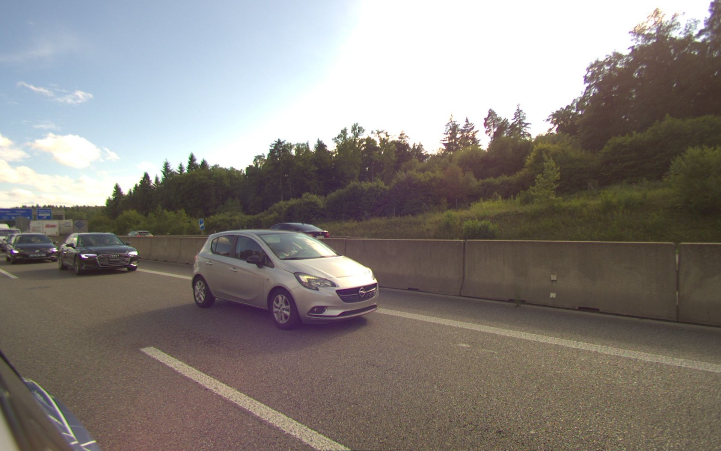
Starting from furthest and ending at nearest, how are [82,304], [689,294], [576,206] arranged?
[576,206]
[82,304]
[689,294]

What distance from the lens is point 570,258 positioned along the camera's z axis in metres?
6.71

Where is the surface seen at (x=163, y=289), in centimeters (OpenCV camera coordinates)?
(-484, 161, 946)

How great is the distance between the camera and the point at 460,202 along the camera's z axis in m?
42.5

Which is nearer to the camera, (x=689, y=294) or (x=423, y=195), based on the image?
(x=689, y=294)

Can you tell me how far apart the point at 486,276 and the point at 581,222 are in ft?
73.7

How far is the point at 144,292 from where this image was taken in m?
9.23

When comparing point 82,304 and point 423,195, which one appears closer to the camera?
point 82,304

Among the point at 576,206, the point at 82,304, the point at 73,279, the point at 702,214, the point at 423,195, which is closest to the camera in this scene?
the point at 82,304

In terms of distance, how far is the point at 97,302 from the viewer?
309 inches

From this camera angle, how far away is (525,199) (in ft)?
113

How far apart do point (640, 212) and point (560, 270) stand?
23.4 meters

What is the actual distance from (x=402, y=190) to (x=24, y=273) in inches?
1429

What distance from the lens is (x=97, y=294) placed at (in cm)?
895

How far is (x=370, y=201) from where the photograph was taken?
1810 inches

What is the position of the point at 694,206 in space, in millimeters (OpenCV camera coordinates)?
(19795, -1023, 21855)

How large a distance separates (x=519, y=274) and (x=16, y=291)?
12.1 metres

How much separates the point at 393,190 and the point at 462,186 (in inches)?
349

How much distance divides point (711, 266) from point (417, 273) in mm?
5037

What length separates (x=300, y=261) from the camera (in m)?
5.92

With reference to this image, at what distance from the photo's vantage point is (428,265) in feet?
28.2

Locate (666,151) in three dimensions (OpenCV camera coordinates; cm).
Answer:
(2482, -565, 2986)

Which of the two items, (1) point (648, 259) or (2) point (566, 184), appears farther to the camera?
(2) point (566, 184)
